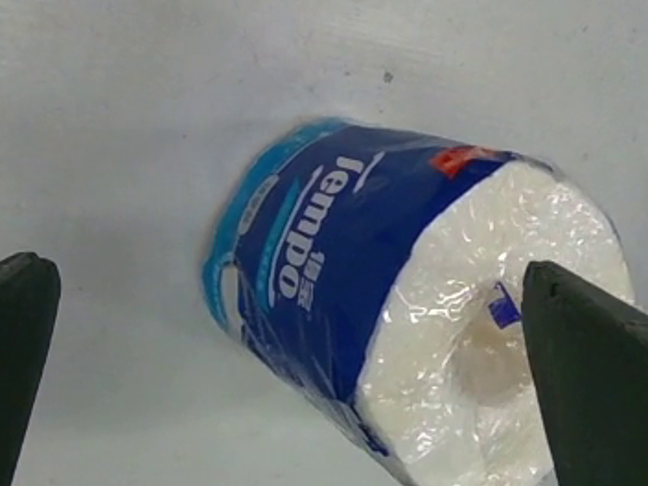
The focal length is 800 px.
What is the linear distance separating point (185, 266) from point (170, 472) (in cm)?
8.4

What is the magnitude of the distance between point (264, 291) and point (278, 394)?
0.093m

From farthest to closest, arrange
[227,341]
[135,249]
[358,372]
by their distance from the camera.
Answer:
[227,341]
[135,249]
[358,372]

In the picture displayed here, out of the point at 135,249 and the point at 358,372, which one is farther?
the point at 135,249

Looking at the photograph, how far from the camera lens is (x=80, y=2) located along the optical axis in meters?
0.261

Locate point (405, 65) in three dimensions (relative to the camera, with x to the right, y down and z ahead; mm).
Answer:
(35, -76, 336)

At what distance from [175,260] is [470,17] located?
0.550 ft

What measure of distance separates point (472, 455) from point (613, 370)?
0.140 m

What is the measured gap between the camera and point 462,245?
0.722ft

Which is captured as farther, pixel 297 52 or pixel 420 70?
pixel 420 70

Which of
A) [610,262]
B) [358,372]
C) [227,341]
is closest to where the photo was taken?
[358,372]

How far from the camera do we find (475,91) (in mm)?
359

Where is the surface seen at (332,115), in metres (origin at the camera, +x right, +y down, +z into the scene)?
(0.003, -0.052, 0.323)

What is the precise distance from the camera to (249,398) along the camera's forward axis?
332mm

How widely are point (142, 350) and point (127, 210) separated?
0.054m

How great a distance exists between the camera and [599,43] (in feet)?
1.292

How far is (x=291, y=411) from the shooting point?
345mm

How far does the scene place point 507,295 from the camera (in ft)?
0.758

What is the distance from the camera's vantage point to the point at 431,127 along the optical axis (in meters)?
0.351

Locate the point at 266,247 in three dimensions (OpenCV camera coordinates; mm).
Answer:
(-19, 1, 266)

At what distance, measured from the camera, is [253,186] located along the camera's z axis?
292 mm

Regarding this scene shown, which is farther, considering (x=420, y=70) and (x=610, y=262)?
(x=420, y=70)

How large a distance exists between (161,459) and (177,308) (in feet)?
0.201
